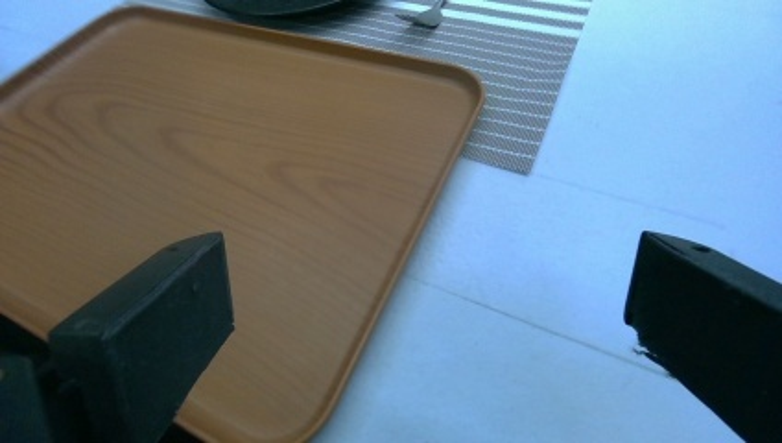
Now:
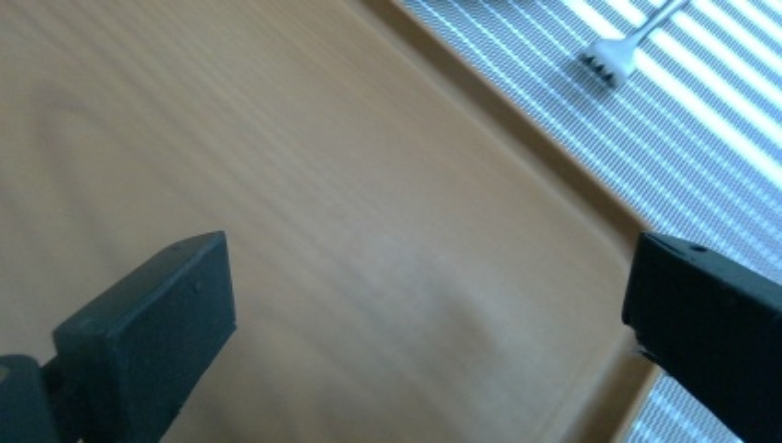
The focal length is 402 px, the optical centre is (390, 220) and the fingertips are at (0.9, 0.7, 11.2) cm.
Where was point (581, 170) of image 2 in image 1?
[425, 61]
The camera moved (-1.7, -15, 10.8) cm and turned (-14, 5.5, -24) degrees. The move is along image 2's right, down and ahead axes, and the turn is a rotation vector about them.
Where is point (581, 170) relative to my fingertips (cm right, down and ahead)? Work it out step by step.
In image 1: (425, 61)
Lens distortion: small
With the camera's turn undone = (425, 61) rotated by (14, -5.5, 24) degrees = (480, -36)
Shift in y = -36 - 170 = -206 px
Pixels from centre = -36 - 220 = -256 px
Depth = (focal length * move down - pixels from centre * move ahead) / shift = (402 * (-15) - (-256) * 10.8) / (-206) = (-6030 - (-2764.8)) / (-206) = -3265.2 / (-206) = 15.9 cm
Right of the camera = (x - centre x) * depth / focal length = (581 - 390) * 15.9 / 402 = 7.6 cm
Down from the camera = (y - centre y) * depth / focal length = (170 - 220) * 15.9 / 402 = -2.0 cm
Offset = (right, down, depth) - fingertips = (7.6, -2.0, 15.9) - (0.9, 0.7, 11.2) = (6.7, -2.7, 4.7) cm
Between the fingers? no
